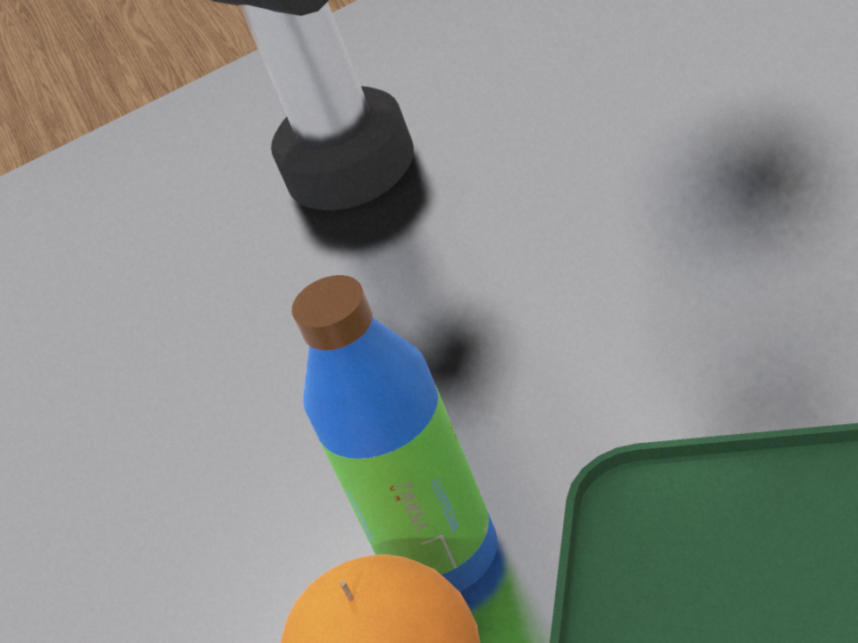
1. Depth reading at the bottle at [390, 436]?
Approximately 29.0 inches.
2. closest to cam between the surface at [722, 631] and the surface at [347, 174]?
The surface at [722, 631].
3. Give me the direct distance from the surface at [347, 174] to the bottle at [390, 436].
Approximately 12.1 inches.
4. How far away does the surface at [820, 613] sit from the point where this was shot?
Approximately 28.9 inches.
